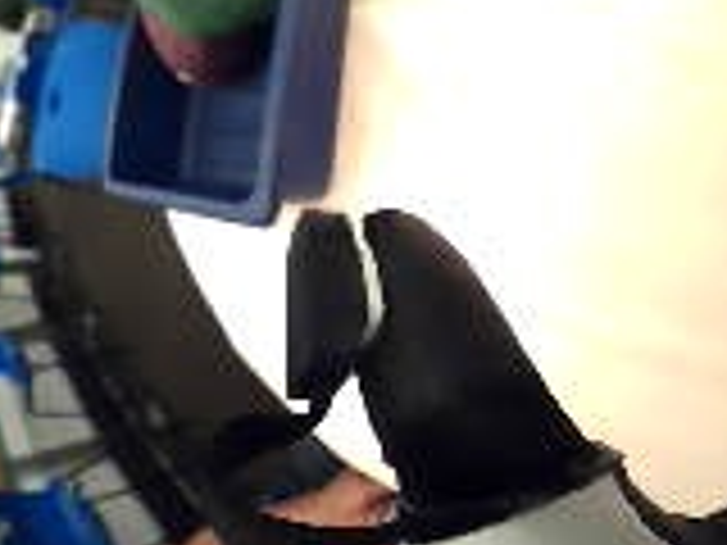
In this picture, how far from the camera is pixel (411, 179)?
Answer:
Estimated at 25.5 cm.
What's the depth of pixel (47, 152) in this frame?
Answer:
It's roughly 57.4 cm from the lens.
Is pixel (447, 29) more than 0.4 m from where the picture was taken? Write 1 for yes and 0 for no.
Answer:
0
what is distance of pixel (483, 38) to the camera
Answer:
Roughly 21.2 cm from the viewpoint.
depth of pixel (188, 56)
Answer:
It's about 23.7 cm away.
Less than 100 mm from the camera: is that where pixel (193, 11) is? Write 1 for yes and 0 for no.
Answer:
0
